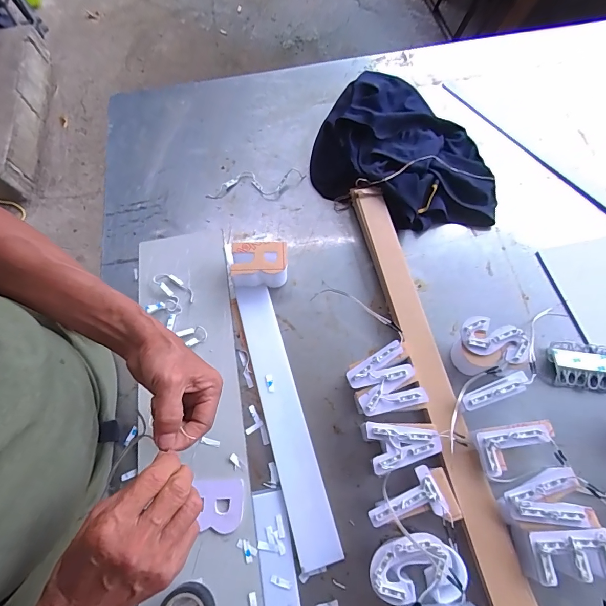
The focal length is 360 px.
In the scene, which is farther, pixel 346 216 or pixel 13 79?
pixel 13 79

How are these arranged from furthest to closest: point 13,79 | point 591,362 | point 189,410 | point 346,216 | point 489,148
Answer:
point 13,79 → point 489,148 → point 346,216 → point 591,362 → point 189,410

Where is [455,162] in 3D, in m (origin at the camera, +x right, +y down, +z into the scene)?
(0.264, -0.244, 0.626)

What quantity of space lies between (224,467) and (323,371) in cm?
17.7

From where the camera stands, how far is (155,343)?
358 millimetres

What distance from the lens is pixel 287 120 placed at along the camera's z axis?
69.8cm

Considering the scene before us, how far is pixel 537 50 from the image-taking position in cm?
74.3

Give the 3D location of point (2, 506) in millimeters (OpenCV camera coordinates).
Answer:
(-216, 147, 260)

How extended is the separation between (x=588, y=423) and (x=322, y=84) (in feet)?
2.444

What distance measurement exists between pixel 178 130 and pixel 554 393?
763mm

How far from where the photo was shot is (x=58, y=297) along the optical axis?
36.0 centimetres

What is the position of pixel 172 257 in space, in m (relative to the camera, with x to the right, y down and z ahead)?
(-0.211, -0.074, 0.583)

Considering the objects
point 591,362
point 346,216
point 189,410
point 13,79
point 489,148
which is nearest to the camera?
point 189,410

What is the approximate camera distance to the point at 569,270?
1.839 ft

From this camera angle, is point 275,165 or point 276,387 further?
point 275,165

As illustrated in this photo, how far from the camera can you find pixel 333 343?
0.527m

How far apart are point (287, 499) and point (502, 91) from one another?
32.57 inches

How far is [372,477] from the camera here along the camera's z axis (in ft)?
1.487

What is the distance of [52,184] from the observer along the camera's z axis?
1.619 meters

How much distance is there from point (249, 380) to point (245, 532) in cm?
18.0

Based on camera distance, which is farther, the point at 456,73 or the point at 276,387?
the point at 456,73

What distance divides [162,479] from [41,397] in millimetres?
121

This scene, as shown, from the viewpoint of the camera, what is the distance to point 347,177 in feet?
1.988
